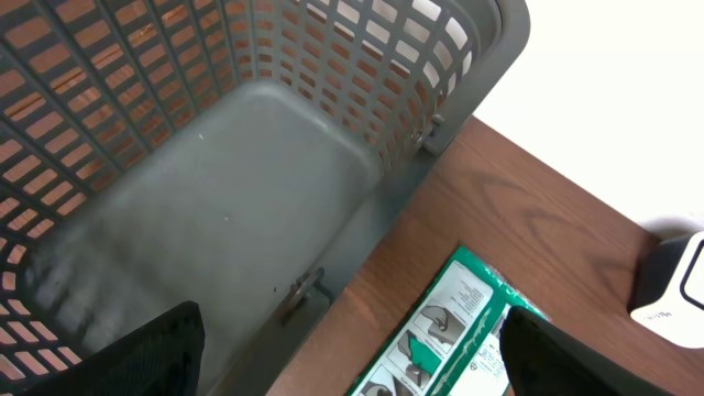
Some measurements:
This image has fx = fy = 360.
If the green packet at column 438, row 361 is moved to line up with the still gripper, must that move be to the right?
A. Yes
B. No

B.

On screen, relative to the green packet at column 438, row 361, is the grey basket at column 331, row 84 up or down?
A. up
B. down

A.

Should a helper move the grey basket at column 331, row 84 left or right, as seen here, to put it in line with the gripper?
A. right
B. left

A.

